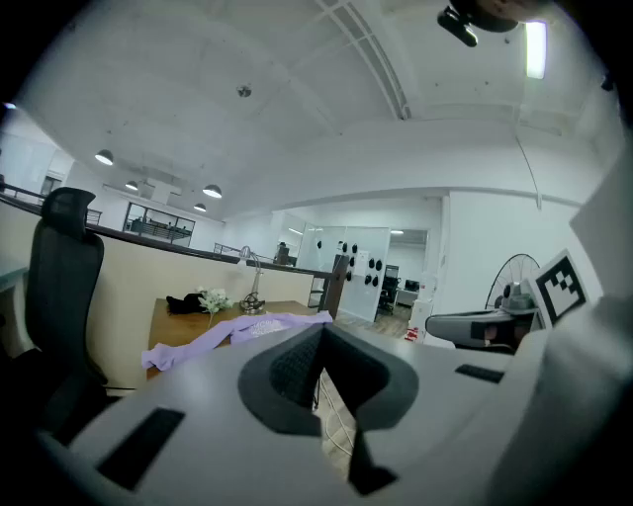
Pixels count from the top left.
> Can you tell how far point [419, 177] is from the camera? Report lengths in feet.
4.7 ft
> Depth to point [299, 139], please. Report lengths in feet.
9.0 ft
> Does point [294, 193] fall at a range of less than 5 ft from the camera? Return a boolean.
false
